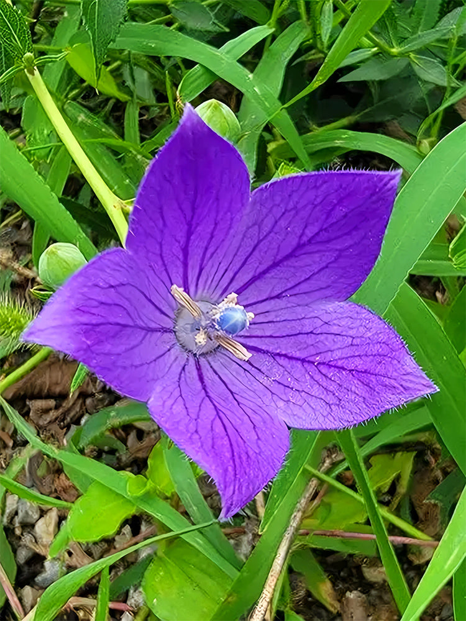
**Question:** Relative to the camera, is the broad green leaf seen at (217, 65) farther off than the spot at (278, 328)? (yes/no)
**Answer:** Yes.

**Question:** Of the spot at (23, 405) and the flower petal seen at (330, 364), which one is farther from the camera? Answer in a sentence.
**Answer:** Given the flower petal seen at (330, 364) and the spot at (23, 405), the farther one from the lens is the spot at (23, 405).

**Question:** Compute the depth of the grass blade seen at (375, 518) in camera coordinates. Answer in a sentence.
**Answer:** The estimated depth of the grass blade seen at (375, 518) from the camera is 20 centimeters.

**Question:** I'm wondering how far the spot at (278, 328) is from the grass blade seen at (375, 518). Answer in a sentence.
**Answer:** A string stretched from the grass blade seen at (375, 518) to the spot at (278, 328) would measure 4 centimeters.

